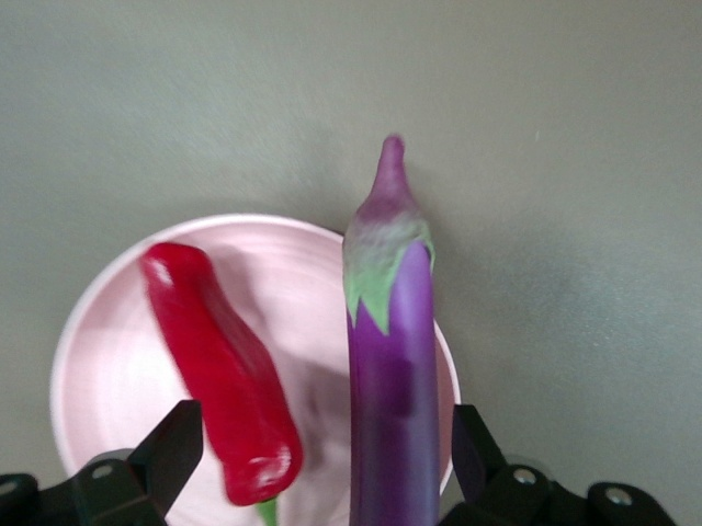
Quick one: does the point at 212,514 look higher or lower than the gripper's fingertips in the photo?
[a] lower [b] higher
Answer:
[a]
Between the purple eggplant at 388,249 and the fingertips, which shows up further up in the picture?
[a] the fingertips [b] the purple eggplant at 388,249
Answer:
[b]
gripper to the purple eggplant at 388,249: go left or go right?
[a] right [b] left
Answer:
[a]
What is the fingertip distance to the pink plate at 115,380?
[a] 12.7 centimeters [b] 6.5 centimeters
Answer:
[a]
